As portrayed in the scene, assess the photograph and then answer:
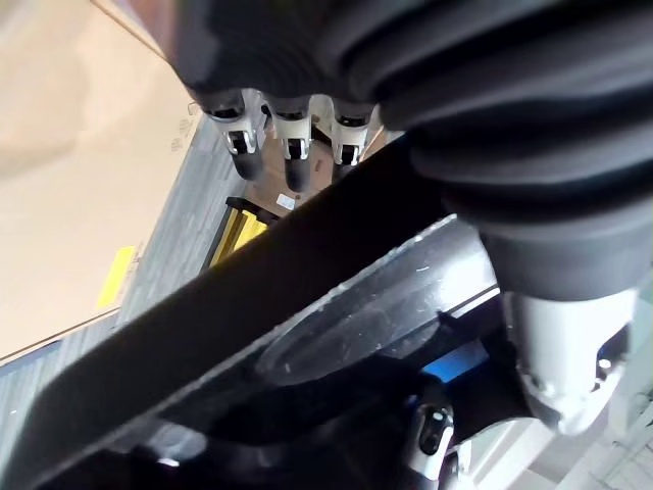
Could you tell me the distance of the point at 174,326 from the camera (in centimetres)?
9.7

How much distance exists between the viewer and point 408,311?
16.7cm

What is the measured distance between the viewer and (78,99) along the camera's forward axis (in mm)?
308

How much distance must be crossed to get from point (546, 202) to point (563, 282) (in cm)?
1.8

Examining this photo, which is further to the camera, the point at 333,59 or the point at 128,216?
the point at 128,216

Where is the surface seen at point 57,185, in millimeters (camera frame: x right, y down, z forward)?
(-289, -81, 334)

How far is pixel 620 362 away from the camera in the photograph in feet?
0.427

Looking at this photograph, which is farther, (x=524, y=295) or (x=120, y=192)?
(x=120, y=192)

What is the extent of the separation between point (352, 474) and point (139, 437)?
117 millimetres

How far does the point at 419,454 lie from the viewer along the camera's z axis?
0.161m

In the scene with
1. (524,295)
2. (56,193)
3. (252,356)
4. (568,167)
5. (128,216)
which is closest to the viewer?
(568,167)

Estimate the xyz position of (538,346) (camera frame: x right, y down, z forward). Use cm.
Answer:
(5.4, 2.2, 8.5)

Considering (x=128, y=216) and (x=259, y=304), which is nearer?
(x=259, y=304)

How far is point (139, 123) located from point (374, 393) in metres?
0.414

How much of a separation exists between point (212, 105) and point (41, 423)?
0.118m

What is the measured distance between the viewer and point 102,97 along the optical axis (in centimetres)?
32.9

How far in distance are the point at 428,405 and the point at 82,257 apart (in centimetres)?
45.7

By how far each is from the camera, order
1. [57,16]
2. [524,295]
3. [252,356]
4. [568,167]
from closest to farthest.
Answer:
[568,167] < [524,295] < [252,356] < [57,16]

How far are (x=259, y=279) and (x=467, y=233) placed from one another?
3.94 inches

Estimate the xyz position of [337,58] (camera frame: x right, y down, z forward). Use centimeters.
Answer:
(0.1, -4.0, 6.3)

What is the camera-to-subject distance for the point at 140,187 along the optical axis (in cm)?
45.2

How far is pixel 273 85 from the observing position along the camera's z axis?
0.085 m

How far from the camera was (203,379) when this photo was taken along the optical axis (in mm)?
88
